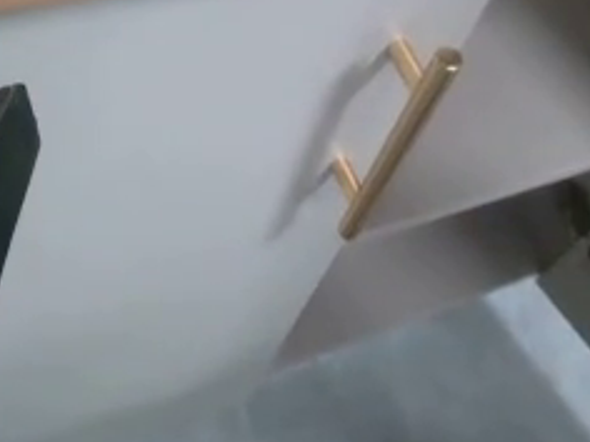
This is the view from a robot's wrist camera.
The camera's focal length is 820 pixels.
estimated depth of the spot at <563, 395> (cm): 106.4
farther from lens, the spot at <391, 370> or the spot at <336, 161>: spot at <391, 370>
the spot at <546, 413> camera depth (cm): 104.7
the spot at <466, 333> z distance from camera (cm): 107.4
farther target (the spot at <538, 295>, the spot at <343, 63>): spot at <538, 295>
